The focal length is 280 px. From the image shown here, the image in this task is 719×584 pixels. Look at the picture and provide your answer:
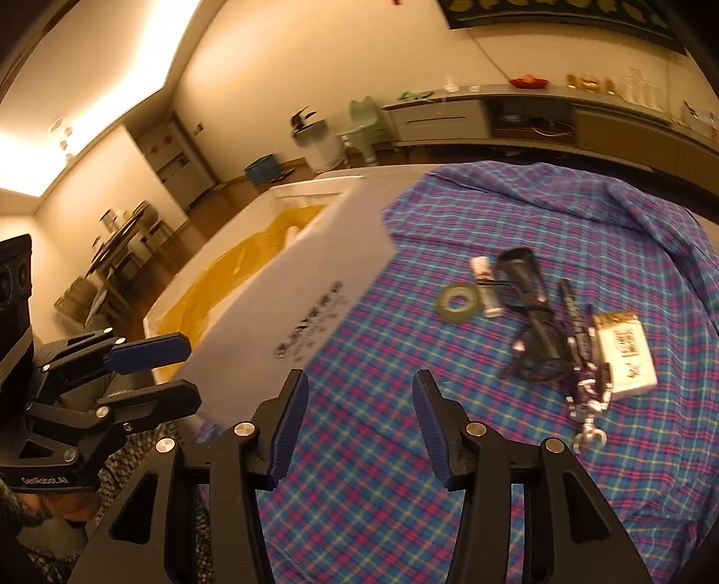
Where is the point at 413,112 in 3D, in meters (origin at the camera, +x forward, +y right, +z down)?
(1.303, 0.313, -1.119)

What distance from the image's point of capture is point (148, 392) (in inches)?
3.44

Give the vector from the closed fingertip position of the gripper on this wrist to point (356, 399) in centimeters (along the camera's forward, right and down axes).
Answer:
(12.3, -0.4, 5.3)

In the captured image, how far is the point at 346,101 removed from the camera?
180.8cm

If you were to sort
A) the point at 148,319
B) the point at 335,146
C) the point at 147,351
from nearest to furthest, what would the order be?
1. the point at 147,351
2. the point at 148,319
3. the point at 335,146

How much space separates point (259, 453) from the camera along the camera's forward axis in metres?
0.07

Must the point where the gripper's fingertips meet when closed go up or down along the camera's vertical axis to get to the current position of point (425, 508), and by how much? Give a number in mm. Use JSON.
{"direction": "down", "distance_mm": 117}

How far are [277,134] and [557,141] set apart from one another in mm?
2788

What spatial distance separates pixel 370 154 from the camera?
179.9cm

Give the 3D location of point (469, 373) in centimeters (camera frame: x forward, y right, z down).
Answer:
(22.3, 9.6, 6.0)

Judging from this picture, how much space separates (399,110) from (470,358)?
165.1 centimetres

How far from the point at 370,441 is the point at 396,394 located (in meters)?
0.05

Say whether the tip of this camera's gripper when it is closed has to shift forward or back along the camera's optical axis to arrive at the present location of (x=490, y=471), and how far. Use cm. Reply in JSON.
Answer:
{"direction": "back", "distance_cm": 7.3}

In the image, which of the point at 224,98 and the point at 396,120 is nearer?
the point at 396,120

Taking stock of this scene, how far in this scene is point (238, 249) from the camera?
1.381 feet

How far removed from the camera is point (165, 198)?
3.35 metres

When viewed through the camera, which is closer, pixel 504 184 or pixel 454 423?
pixel 454 423

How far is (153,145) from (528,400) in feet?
19.84

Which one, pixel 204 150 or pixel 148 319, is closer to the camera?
pixel 148 319

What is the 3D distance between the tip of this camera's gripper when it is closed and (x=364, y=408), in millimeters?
129

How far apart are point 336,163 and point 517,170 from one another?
219.6 cm

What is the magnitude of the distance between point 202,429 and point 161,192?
15.044 feet

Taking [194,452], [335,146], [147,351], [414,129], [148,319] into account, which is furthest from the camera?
[335,146]

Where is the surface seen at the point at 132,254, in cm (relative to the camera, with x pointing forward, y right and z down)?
(310.3, -344.2, -75.7)

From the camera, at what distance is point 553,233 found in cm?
27.8

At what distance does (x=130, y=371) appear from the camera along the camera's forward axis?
0.12 metres

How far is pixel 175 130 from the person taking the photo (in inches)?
145.70
